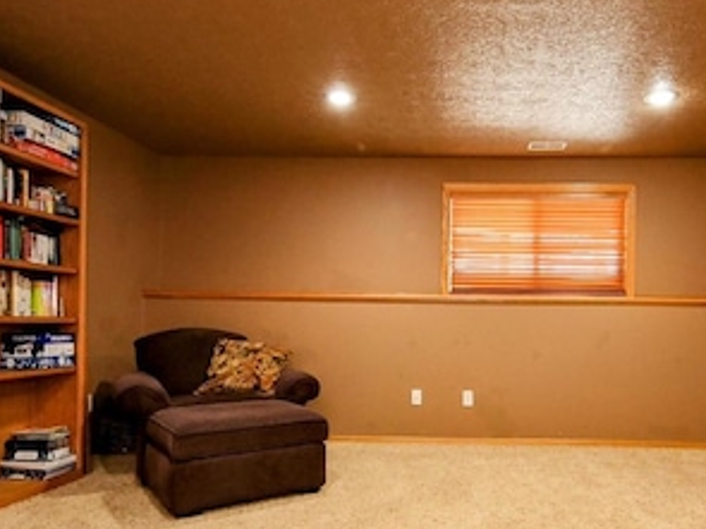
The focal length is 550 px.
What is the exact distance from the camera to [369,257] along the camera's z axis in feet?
14.7

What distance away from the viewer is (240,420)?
2.86m

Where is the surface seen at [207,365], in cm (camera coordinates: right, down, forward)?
(-97, 75, 411)

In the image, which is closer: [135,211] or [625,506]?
[625,506]

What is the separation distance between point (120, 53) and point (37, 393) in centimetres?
200

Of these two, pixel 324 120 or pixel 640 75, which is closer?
pixel 640 75

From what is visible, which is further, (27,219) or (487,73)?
(27,219)

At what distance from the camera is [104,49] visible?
3148mm

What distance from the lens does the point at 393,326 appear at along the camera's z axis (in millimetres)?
4337

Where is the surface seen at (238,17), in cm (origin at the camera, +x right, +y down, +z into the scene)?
(-44, -105, 268)

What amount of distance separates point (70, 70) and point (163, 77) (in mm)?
484

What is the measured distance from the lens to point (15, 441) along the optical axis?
3322 millimetres

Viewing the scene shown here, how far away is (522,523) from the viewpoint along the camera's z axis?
91.4 inches

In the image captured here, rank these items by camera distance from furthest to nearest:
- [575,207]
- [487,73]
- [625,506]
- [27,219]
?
[575,207], [27,219], [487,73], [625,506]

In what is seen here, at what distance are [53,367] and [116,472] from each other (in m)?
0.73

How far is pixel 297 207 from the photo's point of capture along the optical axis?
465cm

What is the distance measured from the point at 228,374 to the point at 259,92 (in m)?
1.85

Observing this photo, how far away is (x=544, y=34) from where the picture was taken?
8.17ft

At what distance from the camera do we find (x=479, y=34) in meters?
2.56

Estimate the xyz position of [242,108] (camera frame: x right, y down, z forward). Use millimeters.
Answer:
(-614, -939, 3772)

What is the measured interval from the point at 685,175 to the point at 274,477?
12.1 feet

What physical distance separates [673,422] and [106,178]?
4537mm

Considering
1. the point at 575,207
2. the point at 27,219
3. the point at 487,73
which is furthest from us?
the point at 575,207
